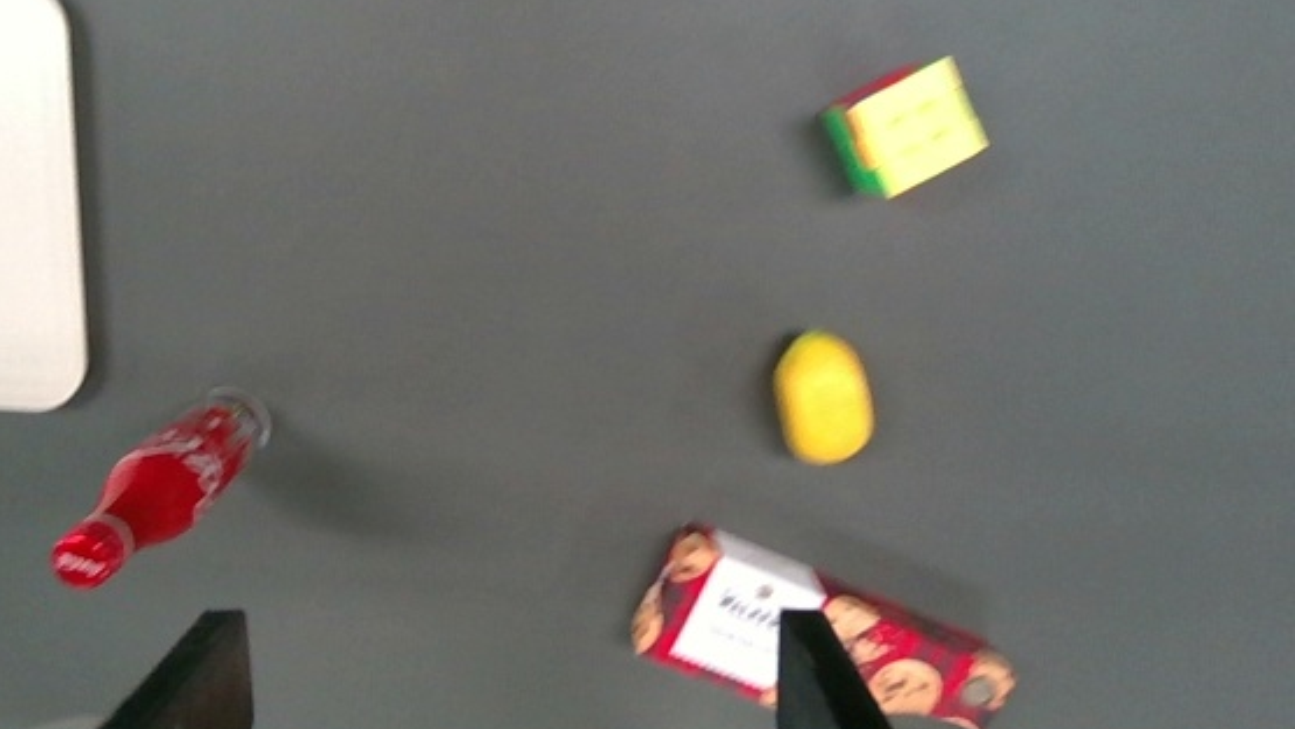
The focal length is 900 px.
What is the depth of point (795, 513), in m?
0.607
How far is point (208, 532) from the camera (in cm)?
60.3
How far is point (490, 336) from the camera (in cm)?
57.8
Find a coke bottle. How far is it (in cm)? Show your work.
Position in the image: (173, 473)
Edge pixels: (125, 457), (192, 524)
Size in the image = sqrt((192 - 125)**2 + (524 - 457)**2) = 95 px
Real size ~ 5.1 cm
Distance = focal length * real size / size in the image = 900 * 5.1 / 95 = 48.3 cm
